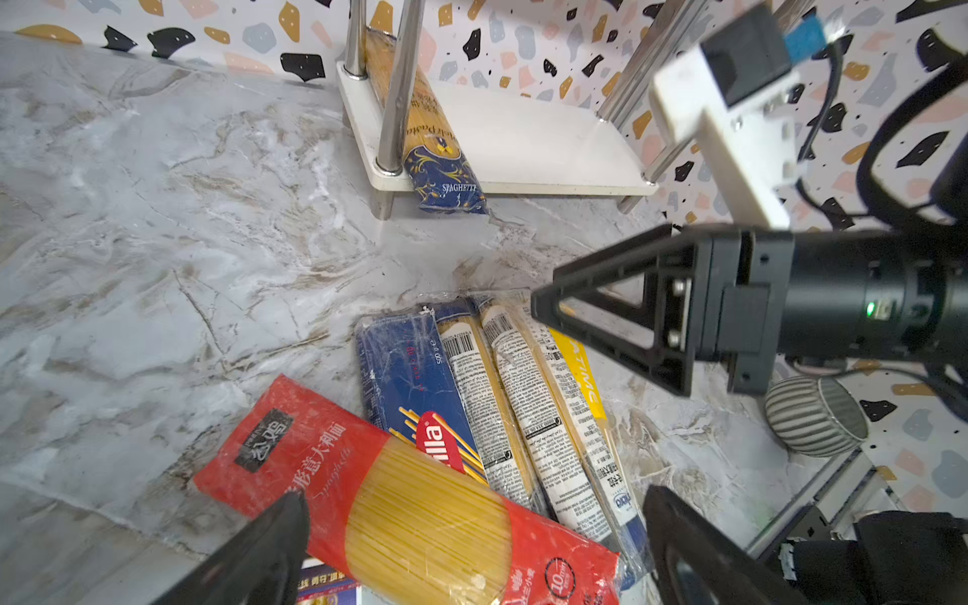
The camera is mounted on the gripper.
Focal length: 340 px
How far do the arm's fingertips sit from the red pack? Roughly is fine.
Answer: ~19 centimetres
